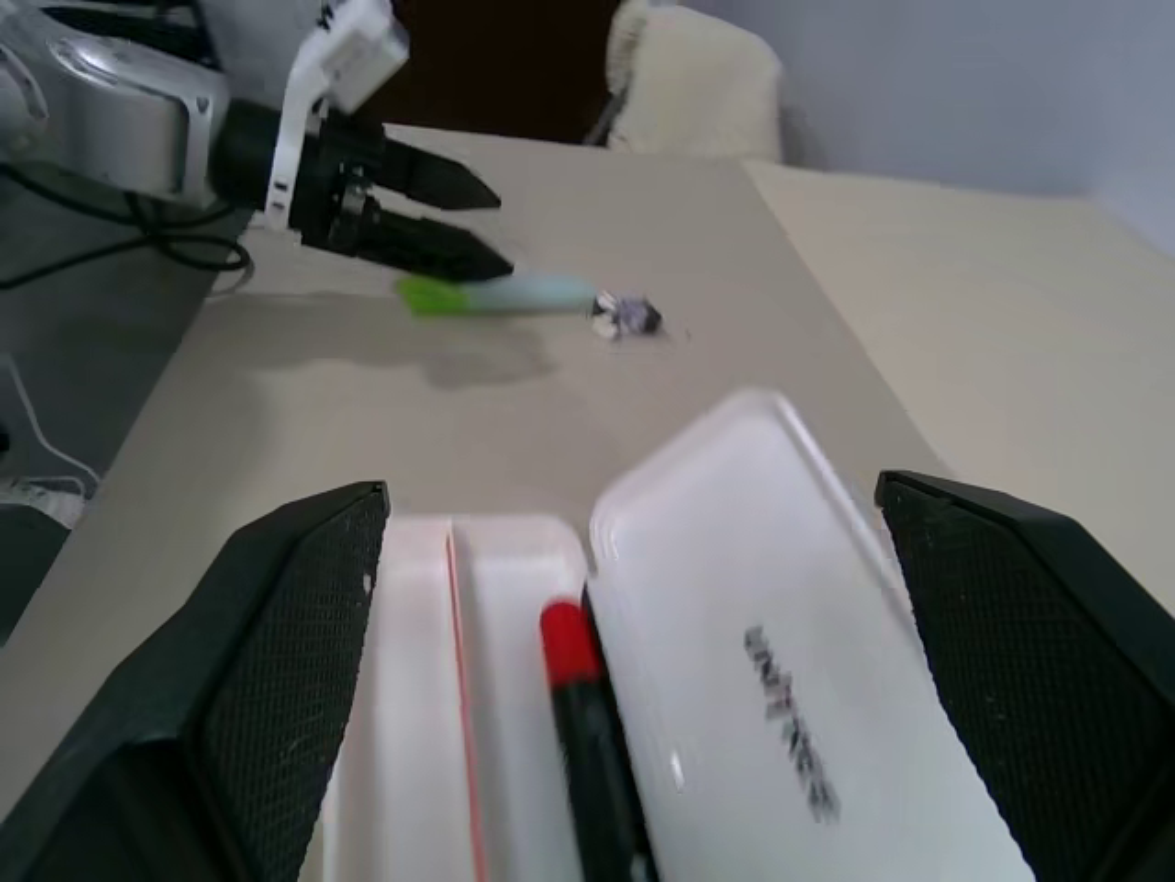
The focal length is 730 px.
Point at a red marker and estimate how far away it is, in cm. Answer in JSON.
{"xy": [610, 836], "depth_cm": 19.5}
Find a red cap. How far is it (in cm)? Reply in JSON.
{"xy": [570, 651], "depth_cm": 23.5}
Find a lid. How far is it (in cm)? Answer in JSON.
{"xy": [794, 743], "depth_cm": 19.5}
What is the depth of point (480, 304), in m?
0.414
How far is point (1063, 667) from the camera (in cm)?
6.6
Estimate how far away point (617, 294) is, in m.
0.459
